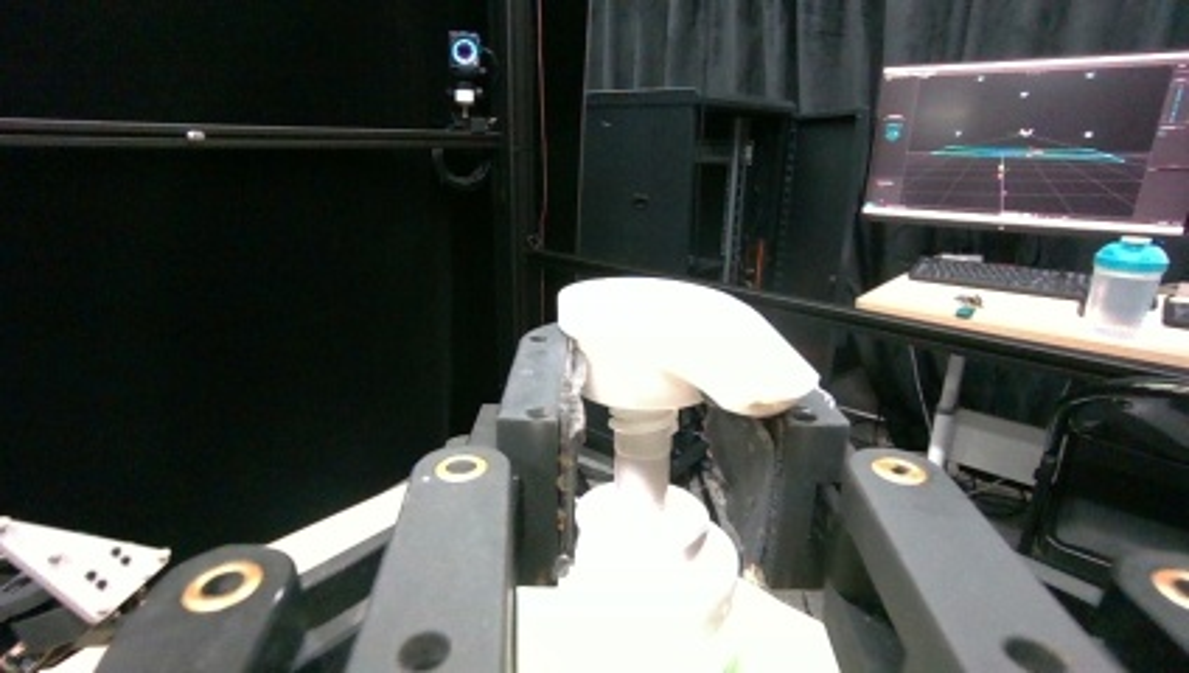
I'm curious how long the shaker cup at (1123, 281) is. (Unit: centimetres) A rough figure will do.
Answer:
16 cm
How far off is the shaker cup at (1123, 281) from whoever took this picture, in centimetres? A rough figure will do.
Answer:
96 cm
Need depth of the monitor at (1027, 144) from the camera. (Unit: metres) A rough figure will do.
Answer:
1.31 m
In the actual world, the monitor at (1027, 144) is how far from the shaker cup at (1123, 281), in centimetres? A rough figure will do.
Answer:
49 cm
